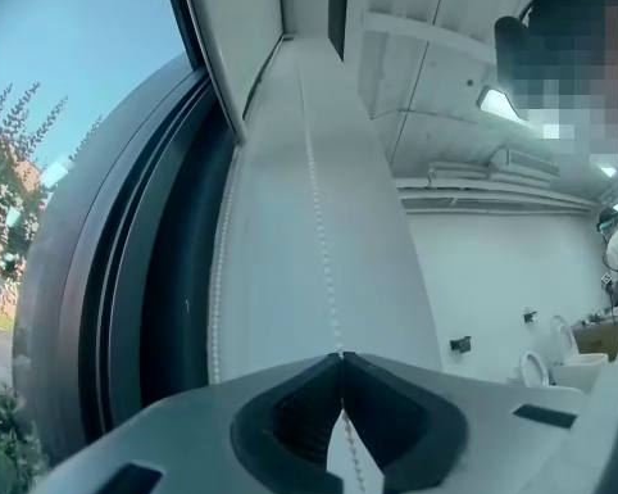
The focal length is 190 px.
What's the distance from my viewpoint to the spot at pixel (192, 367)? [centimetres] Round it. Don't use digits. Answer: fourteen centimetres
Give me the direct distance from the spot at pixel (258, 245) to the spot at pixel (223, 277). [centimetres] Round it. Don't use digits. Answer: five centimetres
Relative to the camera, is the spot at pixel (336, 331) farther off than the spot at pixel (258, 245)? (yes/no) Answer: no
What depth does the camera see the spot at pixel (484, 154) at? [centimetres] Round it. Don't use digits. Answer: one hundred forty-four centimetres
